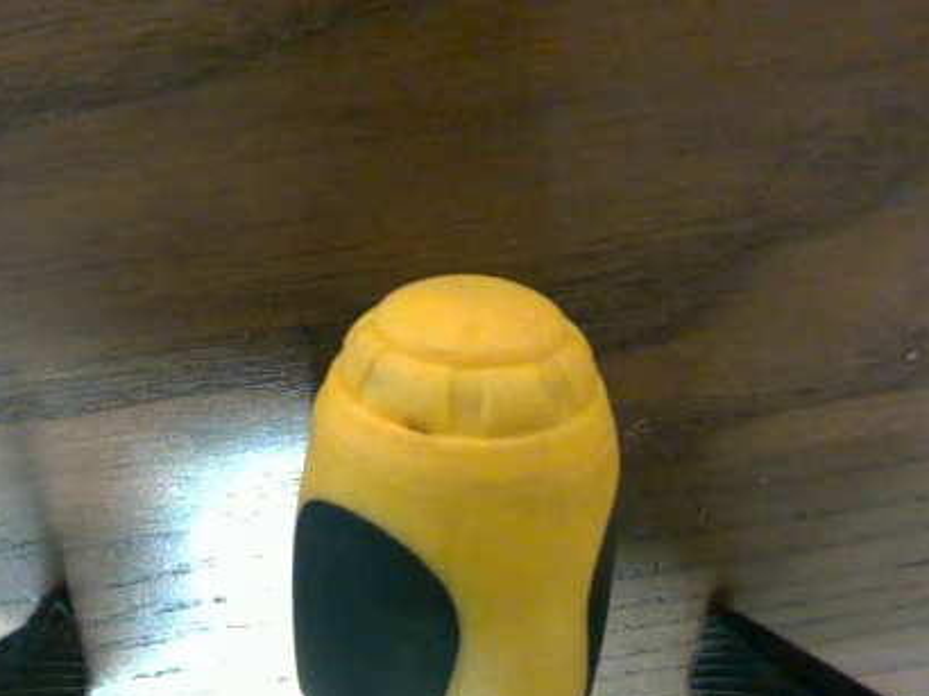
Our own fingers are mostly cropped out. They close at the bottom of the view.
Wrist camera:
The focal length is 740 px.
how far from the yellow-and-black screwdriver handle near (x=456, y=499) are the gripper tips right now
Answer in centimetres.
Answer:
Approx. 4.9 centimetres.
